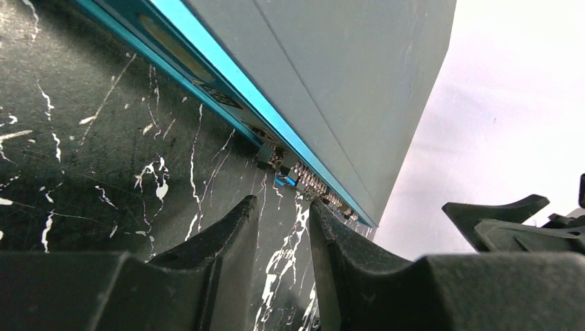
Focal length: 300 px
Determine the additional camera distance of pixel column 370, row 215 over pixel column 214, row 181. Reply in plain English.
The distance from the camera to pixel column 370, row 215 minus the distance to pixel column 214, row 181 comes out to 6.9 in.
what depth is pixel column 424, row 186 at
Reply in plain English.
Pixel column 424, row 186 lies at roughly 27.8 in from the camera.
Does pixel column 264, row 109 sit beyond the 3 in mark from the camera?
Yes.
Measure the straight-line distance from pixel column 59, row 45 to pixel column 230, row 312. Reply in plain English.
The Euclidean distance from pixel column 59, row 45 to pixel column 230, row 312 measures 3.3 in.
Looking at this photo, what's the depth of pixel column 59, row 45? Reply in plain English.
Measured from the camera, pixel column 59, row 45 is 3.1 in away.
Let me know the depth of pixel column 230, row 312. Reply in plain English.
The estimated depth of pixel column 230, row 312 from the camera is 3.0 in.
